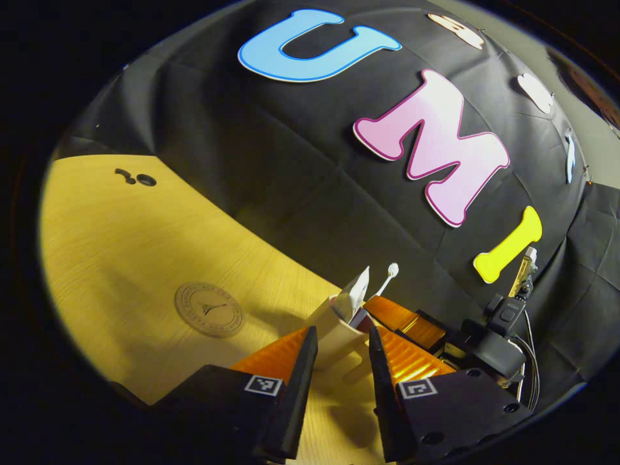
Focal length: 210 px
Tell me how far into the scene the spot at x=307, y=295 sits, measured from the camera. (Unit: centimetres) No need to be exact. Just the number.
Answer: 41
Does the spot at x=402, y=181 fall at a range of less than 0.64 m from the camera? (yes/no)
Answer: yes
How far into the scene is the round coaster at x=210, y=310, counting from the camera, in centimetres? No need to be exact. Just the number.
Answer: 22
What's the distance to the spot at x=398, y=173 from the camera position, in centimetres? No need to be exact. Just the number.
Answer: 38
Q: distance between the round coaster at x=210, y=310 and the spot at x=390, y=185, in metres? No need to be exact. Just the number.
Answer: 0.40
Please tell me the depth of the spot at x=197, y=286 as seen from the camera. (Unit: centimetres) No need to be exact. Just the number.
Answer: 24
